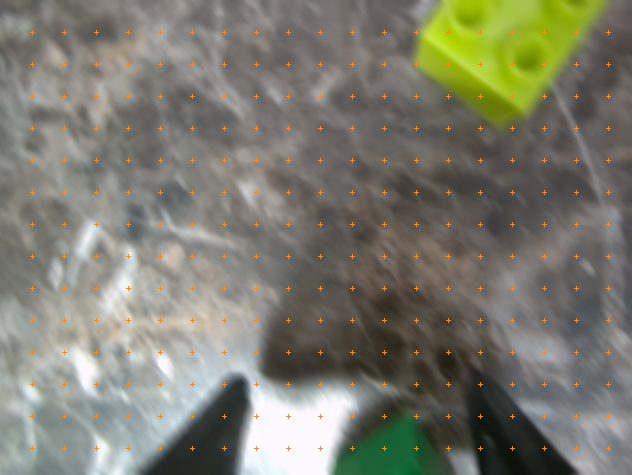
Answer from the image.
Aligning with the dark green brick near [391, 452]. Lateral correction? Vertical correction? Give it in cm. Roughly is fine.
1 cm to the right; 1 cm down
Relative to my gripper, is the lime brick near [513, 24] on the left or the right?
Right
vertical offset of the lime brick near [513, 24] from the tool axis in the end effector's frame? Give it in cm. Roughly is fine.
9 cm up
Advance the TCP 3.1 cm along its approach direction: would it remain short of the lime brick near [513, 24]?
No
